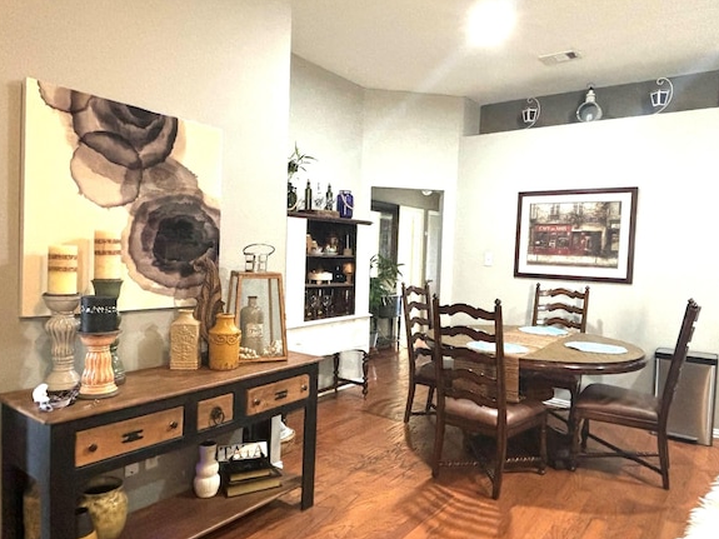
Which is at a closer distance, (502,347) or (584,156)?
(502,347)

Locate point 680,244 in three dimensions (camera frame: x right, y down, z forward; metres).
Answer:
(2.53, -0.20, 4.04)

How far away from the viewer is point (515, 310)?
16.0ft

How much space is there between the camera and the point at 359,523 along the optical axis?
2419 millimetres

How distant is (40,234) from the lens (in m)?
1.87

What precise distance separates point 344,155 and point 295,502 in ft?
10.6

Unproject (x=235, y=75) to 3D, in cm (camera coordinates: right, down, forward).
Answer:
(-63, -99, 261)

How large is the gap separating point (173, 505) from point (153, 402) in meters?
0.72

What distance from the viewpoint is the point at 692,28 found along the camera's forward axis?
3481mm

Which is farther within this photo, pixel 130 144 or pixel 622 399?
pixel 622 399

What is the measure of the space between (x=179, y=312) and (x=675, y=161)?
3.91 meters

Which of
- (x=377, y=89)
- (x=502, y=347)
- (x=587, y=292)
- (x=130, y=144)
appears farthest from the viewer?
(x=377, y=89)

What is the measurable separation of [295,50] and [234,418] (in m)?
3.10

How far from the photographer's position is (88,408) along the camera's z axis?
5.54 ft

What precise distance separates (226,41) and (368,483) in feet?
8.06

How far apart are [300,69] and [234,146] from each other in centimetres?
197

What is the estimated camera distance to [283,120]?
2.90 meters

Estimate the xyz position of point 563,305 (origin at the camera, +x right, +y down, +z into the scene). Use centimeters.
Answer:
(168, 30, 421)

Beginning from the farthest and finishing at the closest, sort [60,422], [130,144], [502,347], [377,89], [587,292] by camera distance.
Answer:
[377,89] → [587,292] → [502,347] → [130,144] → [60,422]

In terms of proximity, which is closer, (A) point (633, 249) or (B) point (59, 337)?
(B) point (59, 337)

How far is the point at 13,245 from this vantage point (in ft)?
5.94

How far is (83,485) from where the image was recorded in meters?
1.90

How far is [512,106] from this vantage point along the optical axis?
532cm
